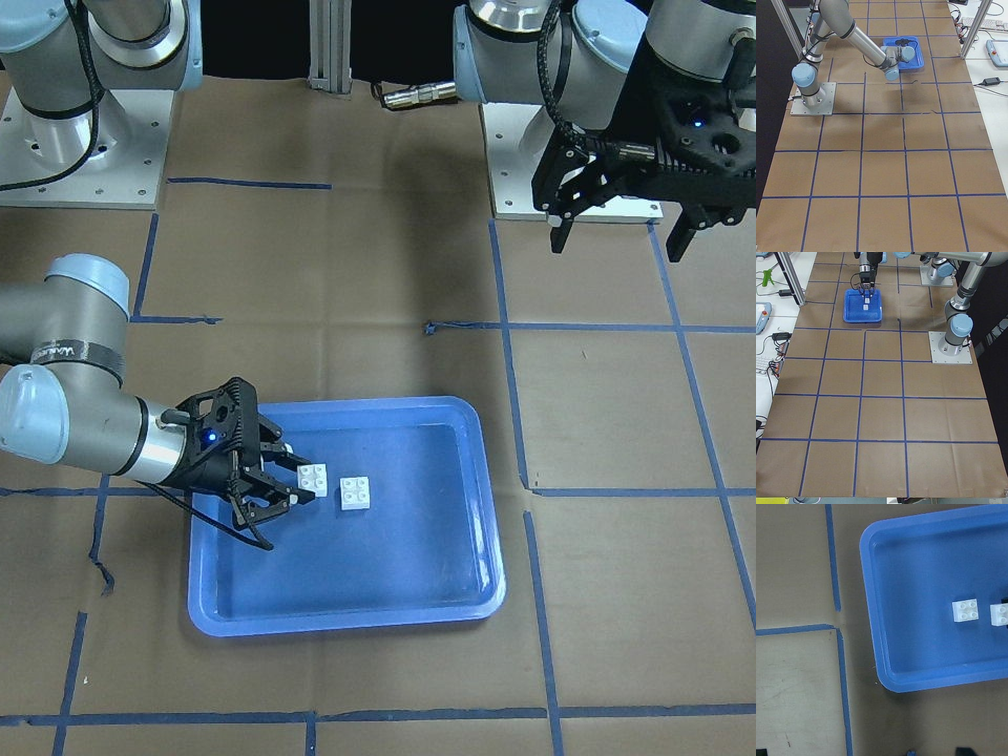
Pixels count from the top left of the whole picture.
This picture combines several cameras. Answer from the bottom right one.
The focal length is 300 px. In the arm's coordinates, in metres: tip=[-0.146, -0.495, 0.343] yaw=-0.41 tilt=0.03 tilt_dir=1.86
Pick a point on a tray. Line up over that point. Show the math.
Tray: at (923, 568)
Spot straight below the gripper: (850, 658)
Offset right in the image ~ 0.119 m
Offset up in the image ~ 0.147 m
Image right, in the arm's axes = (cos(yaw), sin(yaw)) = (cos(-0.41), sin(-0.41)) = (0.917, -0.399)
Image up, in the arm's axes = (-sin(yaw), cos(yaw)) = (0.399, 0.917)
Move = offset right * image right + offset up * image up = 0.119 * (0.917, -0.399) + 0.147 * (0.399, 0.917) = (0.168, 0.087) m
New position = tip + move = (-0.146, -0.495) + (0.168, 0.087) = (0.022, -0.408) m
Distance to move = sqrt(0.168**2 + 0.087**2) = 0.189 m
Lined up before the move (within 0.02 m)? 0.189 >= 0.02, so no
